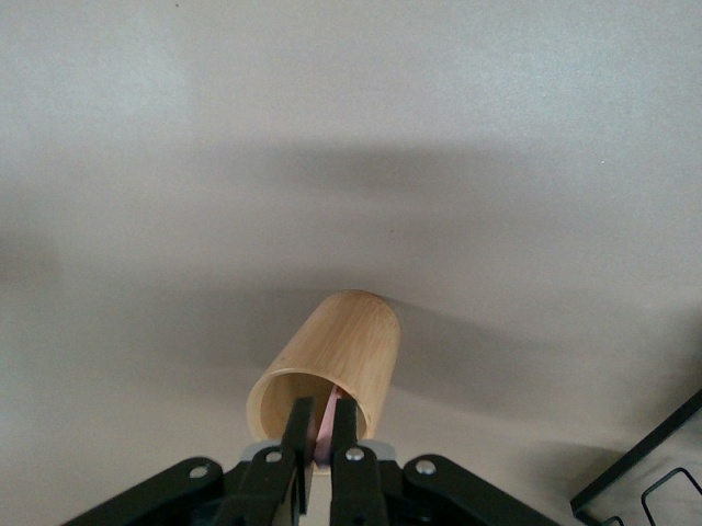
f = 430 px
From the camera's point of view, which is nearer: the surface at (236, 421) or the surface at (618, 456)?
surface at (618, 456)

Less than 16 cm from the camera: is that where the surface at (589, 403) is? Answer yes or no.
No

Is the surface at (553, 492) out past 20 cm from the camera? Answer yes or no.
Yes

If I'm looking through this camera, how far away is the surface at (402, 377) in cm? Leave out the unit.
37.6

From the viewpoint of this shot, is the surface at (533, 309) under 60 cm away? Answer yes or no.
Yes

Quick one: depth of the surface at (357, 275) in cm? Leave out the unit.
35.6

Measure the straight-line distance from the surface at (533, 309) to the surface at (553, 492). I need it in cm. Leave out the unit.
18.0

